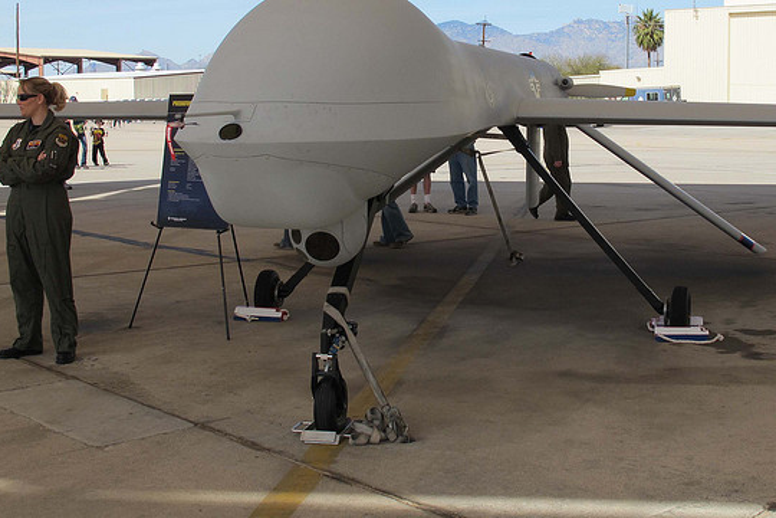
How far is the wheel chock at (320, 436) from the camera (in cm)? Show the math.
Edges: (295, 425), (348, 440)
Real size ≈ 30.7 cm
Size in the image = √((348 − 295)² + (440 − 425)²) = 55 px
Focal length ≈ 850 px
Distance from the camera = focal length × real size ÷ size in the image = 850 × 30.7 ÷ 55 = 474.5 cm
